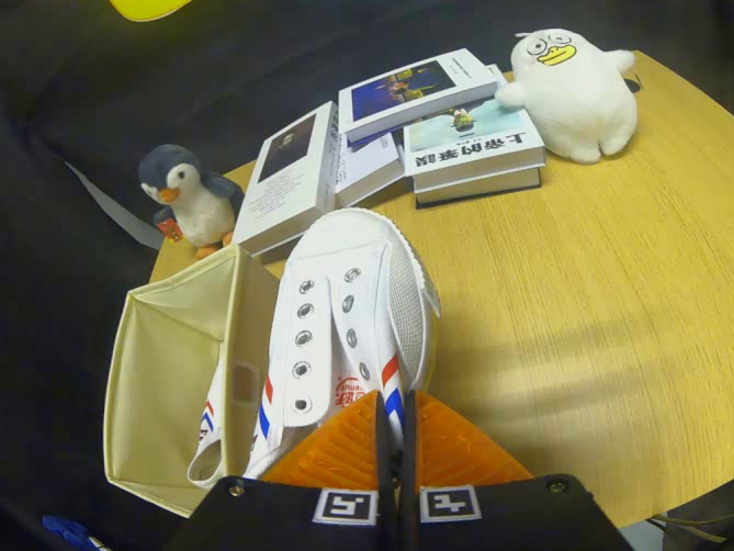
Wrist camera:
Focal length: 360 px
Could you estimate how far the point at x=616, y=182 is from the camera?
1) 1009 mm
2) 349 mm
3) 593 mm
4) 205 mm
2)
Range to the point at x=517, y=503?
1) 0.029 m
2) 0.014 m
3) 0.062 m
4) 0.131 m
3)
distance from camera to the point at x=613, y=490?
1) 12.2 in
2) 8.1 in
2)
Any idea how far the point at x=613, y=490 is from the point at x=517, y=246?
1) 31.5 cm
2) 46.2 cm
1)
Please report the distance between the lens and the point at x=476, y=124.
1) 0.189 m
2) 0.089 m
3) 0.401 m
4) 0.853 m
3)
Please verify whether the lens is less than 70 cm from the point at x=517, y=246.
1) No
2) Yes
2)
